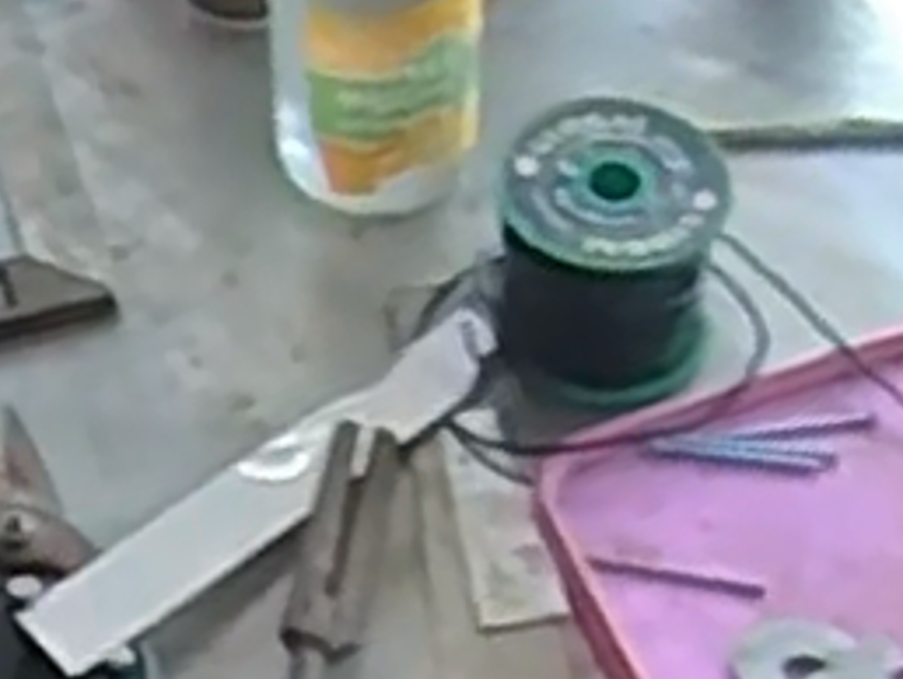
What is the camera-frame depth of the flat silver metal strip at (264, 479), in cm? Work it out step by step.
Edges: (43, 649), (494, 338)
Actual span across the line of sight: about 16.3 cm
Span in the image = sqrt((494 - 43)^2 + (649 - 338)^2) = 548 px
Focal length: about 2230 px
Depth = focal length * actual span / span in the image = 2230 * 16.3 / 548 = 66.3 cm
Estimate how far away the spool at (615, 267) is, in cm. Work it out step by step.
Edges: (613, 97), (613, 401)
Actual span across the line of sight: about 9.4 cm
Span in the image = 401 - 97 = 304 px
Depth = focal length * actual span / span in the image = 2230 * 9.4 / 304 = 69.0 cm
